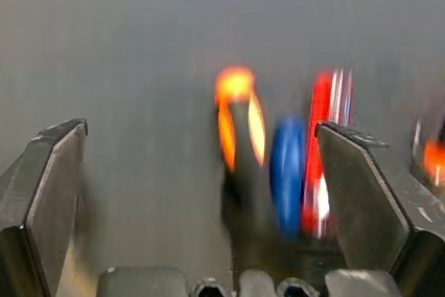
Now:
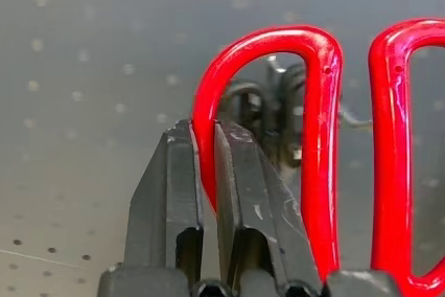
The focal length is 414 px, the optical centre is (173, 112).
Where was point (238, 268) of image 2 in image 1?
on the gripper
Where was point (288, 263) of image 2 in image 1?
on the gripper
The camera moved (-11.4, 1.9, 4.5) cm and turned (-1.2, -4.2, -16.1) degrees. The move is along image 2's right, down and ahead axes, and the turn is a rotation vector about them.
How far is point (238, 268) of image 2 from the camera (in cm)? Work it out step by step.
Same point in image 1: it moves with the camera, so can't triangulate
Depth by eye: about 8.0 cm
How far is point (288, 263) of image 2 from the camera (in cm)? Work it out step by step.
Same point in image 1: it moves with the camera, so can't triangulate
Depth by eye: about 7.0 cm
